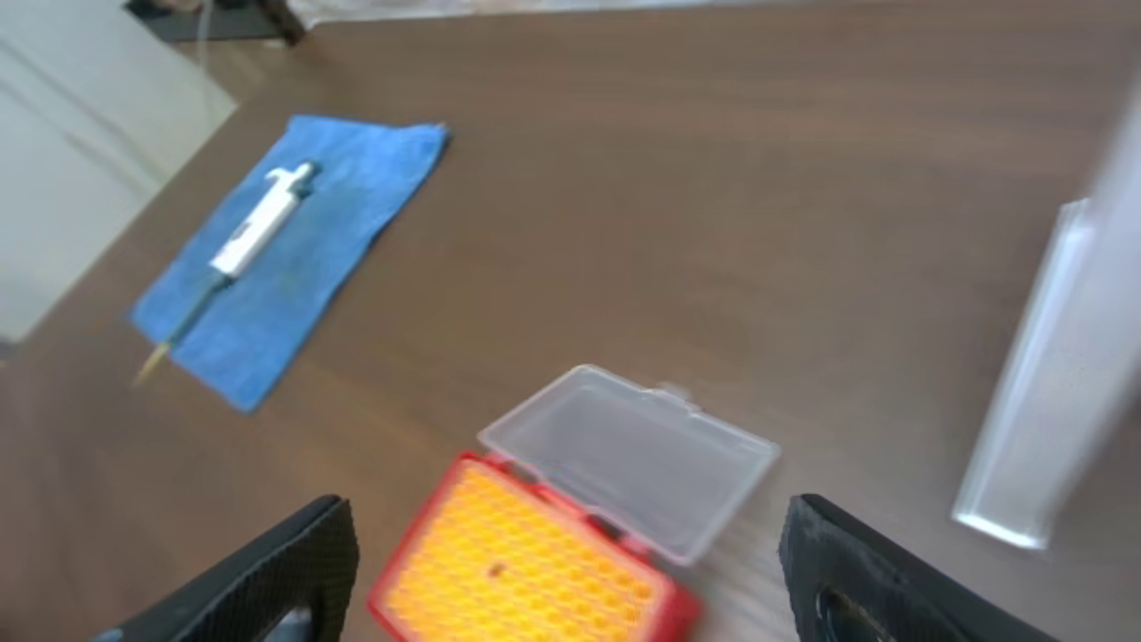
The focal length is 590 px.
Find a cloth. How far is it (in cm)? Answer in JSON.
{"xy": [239, 346], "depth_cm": 52.5}
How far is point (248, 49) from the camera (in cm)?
114.9
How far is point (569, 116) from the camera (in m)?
0.501
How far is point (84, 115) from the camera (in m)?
1.300
